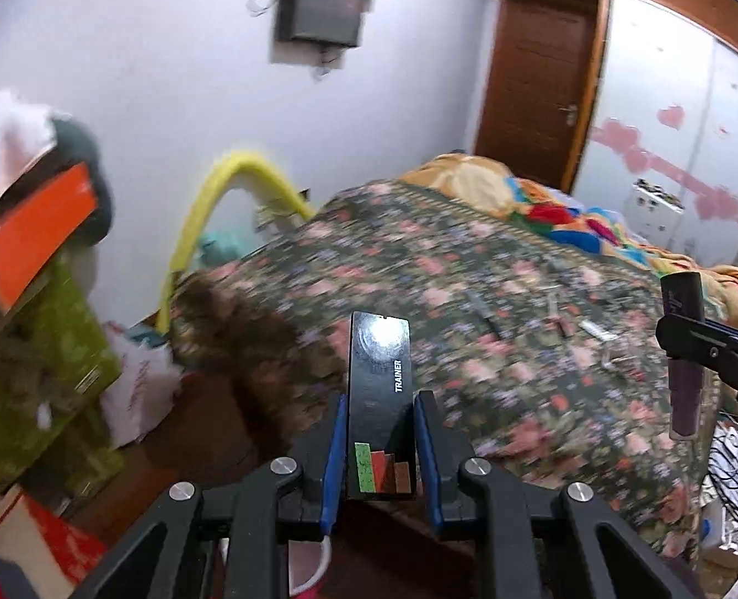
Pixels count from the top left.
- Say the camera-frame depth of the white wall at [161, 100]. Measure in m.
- About 0.72 m from the camera.
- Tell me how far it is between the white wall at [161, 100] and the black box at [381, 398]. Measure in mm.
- Estimated: 1049 mm.
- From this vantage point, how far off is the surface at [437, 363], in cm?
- I'd estimate 43 cm.
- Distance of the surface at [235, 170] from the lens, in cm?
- The surface at [235, 170] sits about 103 cm away.
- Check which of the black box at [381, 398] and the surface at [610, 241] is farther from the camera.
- My answer is the surface at [610, 241].
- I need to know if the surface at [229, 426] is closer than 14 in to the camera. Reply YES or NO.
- NO.
